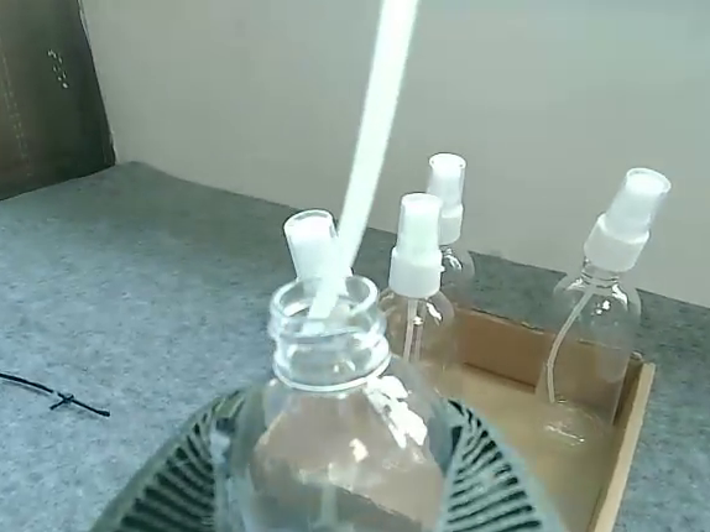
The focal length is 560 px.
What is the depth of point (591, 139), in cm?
41.6
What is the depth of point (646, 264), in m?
0.433
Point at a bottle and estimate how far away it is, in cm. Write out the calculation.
Position in the image: (342, 446)
Endpoints: (236, 434), (450, 434)
Span in pixels = 450 - 236 = 214 px
Physical span ≈ 4.1 cm
Distance = focal length * physical span / span in pixels = 560 * 4.1 / 214 = 10.7 cm
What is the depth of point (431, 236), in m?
0.234
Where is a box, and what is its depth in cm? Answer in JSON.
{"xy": [584, 479], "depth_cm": 28.3}
